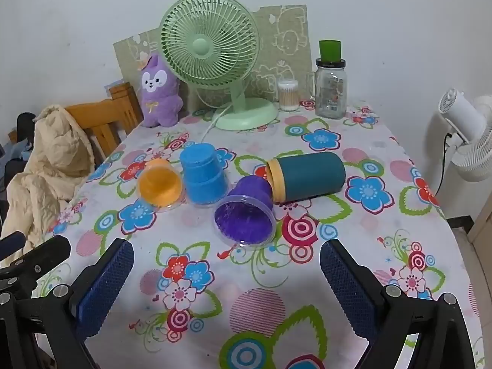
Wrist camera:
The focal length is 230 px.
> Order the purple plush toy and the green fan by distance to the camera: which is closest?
green fan
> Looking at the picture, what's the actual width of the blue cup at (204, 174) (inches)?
2.4
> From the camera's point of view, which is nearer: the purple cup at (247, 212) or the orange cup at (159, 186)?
purple cup
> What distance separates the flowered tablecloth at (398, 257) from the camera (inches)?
8.4
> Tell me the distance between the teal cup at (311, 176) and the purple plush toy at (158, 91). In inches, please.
19.2
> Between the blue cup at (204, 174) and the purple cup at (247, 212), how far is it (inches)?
3.2
